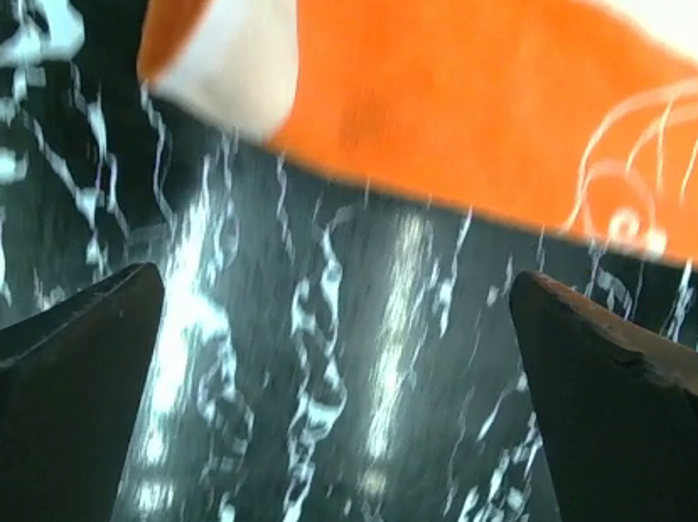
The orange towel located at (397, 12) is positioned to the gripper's right.
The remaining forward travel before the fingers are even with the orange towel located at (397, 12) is 17.9 cm.
